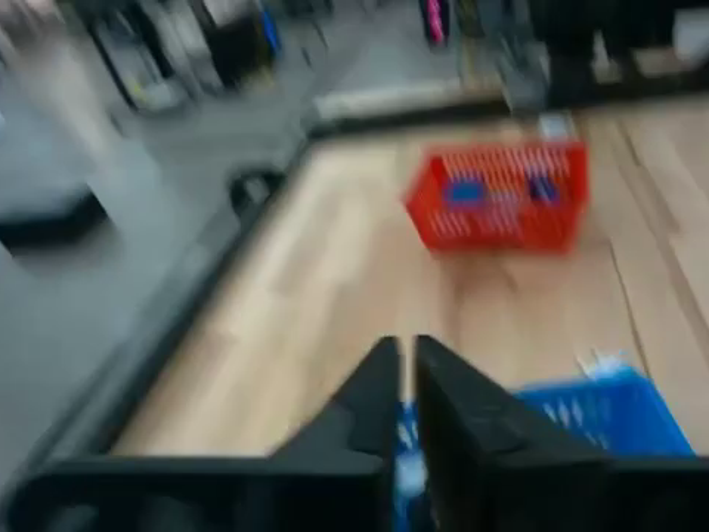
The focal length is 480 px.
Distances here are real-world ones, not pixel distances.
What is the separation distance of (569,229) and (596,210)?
0.258 feet

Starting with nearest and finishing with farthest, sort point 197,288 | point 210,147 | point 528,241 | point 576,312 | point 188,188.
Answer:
point 576,312, point 528,241, point 197,288, point 188,188, point 210,147

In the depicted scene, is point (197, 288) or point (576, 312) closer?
point (576, 312)

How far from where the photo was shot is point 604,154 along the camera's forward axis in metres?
0.511

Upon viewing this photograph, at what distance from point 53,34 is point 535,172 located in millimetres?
6123

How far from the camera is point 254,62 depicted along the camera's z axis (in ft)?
12.579

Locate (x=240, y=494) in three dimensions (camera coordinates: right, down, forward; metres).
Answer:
(-0.008, 0.017, 0.035)

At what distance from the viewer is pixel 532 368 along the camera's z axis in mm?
321

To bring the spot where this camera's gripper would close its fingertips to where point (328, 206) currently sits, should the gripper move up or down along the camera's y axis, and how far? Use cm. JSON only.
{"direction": "up", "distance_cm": 9.0}

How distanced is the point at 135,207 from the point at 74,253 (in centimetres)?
42.6

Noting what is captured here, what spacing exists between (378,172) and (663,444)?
450mm

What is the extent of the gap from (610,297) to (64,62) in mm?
6126

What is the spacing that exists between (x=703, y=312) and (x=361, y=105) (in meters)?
0.568

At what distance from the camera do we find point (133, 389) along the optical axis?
0.375 m

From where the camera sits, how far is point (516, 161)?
461 millimetres

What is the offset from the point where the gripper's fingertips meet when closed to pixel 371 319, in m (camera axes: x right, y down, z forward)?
(0.002, 0.025, 0.288)

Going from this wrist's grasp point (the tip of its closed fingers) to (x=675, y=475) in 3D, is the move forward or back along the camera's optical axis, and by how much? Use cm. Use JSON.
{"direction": "back", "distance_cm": 7.5}

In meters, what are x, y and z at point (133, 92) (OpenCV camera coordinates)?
(-1.840, -1.447, 4.004)

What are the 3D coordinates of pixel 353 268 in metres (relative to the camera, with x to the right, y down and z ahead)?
(-0.001, 0.002, 0.458)

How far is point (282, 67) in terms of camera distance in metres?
4.298

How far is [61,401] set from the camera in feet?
5.358

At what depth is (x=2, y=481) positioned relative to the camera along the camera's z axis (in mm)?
1421

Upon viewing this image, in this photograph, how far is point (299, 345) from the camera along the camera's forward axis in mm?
393

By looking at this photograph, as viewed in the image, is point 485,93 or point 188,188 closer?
point 485,93

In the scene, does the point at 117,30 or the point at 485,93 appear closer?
the point at 485,93

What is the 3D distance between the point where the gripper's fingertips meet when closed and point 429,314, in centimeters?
28.1

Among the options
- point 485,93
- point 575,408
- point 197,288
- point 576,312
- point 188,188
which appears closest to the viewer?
point 575,408
